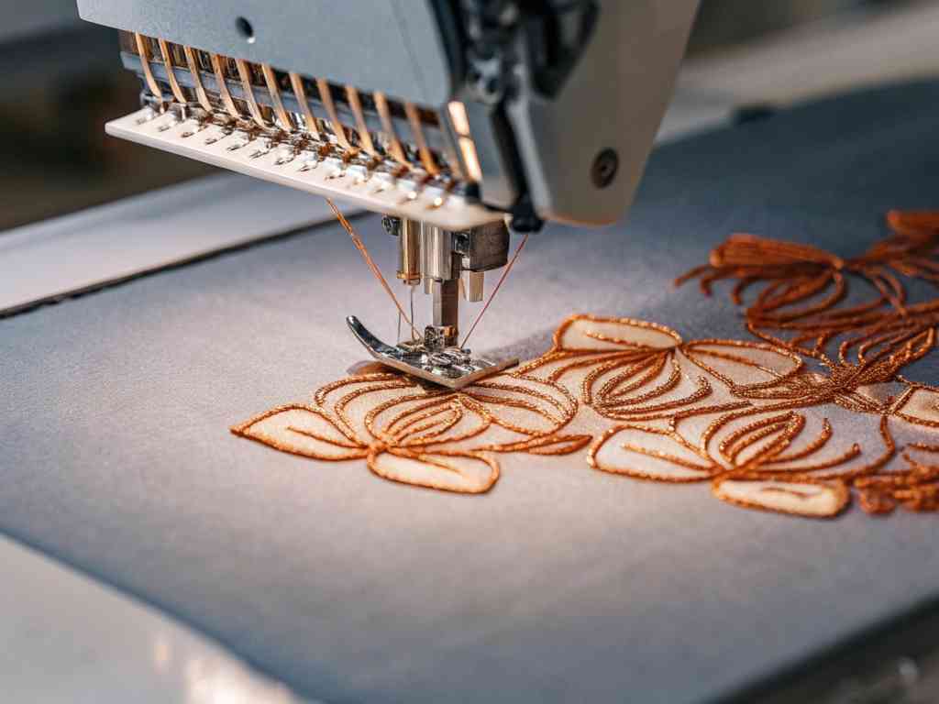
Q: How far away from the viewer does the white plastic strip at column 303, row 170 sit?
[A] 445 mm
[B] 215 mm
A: [A] 445 mm
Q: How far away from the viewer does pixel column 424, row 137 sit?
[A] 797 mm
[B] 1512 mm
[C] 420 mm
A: [C] 420 mm
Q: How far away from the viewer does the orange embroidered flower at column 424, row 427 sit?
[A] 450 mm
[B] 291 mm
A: [A] 450 mm
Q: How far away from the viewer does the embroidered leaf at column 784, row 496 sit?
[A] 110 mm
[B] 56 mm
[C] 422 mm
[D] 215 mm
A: [C] 422 mm
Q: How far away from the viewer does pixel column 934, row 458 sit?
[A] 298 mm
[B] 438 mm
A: [B] 438 mm
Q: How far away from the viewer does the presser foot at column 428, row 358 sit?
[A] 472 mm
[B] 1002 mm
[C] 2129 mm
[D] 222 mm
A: [A] 472 mm
